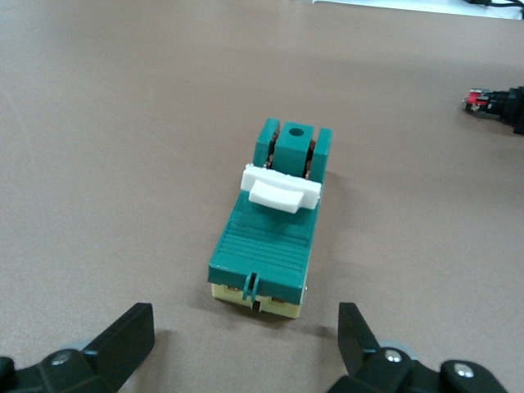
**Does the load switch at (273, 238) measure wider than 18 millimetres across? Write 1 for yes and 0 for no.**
1

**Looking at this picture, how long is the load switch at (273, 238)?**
At its longest, the load switch at (273, 238) measures roughly 108 millimetres.

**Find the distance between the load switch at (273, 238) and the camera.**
From the viewpoint of this photo, the load switch at (273, 238) is 151 millimetres away.

